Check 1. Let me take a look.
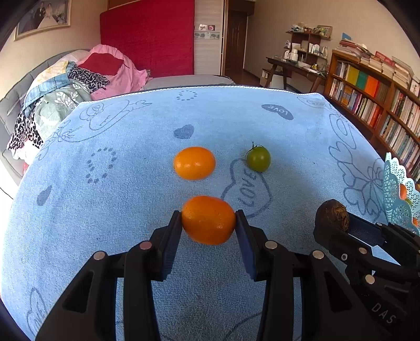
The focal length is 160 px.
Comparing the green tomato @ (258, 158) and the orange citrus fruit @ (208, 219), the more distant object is the green tomato.
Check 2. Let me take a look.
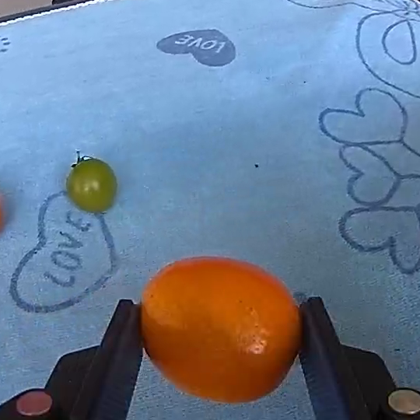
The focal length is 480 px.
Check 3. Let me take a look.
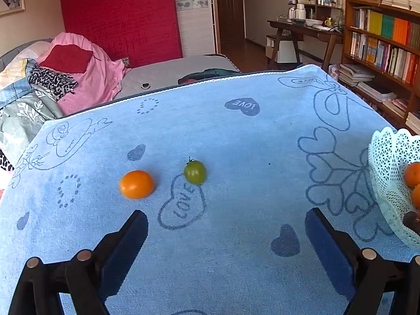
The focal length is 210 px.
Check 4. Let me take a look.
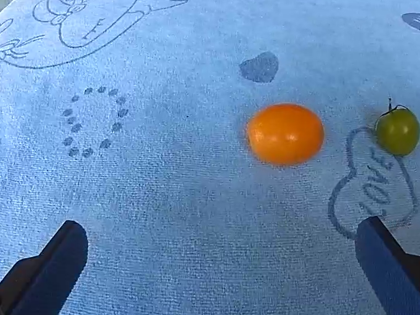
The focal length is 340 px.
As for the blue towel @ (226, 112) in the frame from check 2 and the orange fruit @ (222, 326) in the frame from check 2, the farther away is the blue towel.
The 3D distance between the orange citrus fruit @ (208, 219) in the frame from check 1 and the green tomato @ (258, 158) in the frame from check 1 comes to 10.4 cm.
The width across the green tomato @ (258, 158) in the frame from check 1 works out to 3.1 cm.
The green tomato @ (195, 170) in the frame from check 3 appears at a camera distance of 25.2 cm.
